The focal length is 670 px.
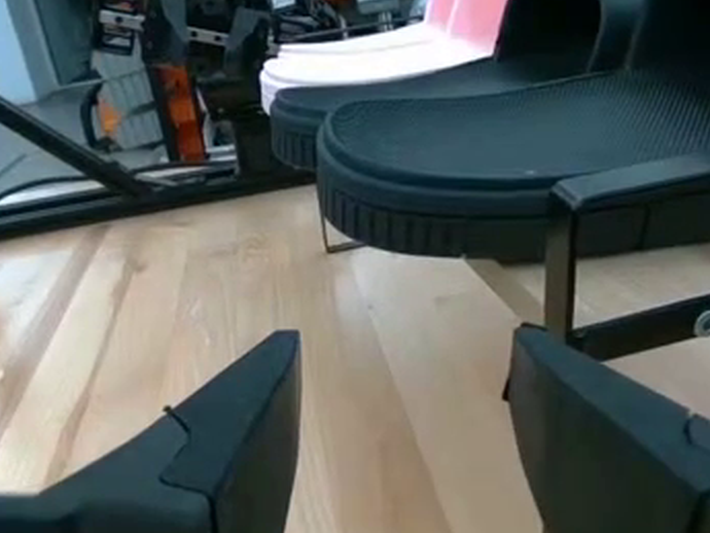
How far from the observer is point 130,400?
0.41 metres

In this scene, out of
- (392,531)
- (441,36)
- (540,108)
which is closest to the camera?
(540,108)

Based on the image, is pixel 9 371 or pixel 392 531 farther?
pixel 9 371

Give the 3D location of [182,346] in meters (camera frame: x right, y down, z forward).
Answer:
(-0.122, 0.056, 0.466)

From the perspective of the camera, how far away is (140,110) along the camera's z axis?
116.25 inches

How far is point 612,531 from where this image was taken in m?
0.07

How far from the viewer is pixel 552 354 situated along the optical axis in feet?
0.31

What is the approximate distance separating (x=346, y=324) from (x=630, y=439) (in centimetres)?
39.7

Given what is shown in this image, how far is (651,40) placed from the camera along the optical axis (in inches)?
8.70

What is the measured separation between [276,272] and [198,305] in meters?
0.07

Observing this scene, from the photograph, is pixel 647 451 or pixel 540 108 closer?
pixel 647 451

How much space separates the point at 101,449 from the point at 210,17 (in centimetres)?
36.3

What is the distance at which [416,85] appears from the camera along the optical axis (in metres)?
0.28

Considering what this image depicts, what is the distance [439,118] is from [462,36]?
203mm

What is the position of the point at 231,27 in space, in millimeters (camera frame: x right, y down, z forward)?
(-106, -204, 556)

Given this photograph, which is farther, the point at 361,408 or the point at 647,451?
the point at 361,408

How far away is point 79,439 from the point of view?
384mm

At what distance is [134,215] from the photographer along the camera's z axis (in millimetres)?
757

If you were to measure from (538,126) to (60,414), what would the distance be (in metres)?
0.34

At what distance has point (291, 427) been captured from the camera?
0.09 metres

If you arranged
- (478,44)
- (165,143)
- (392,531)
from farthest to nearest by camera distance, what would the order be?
(165,143)
(478,44)
(392,531)

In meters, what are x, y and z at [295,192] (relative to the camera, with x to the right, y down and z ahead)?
(-0.069, -0.085, 0.756)
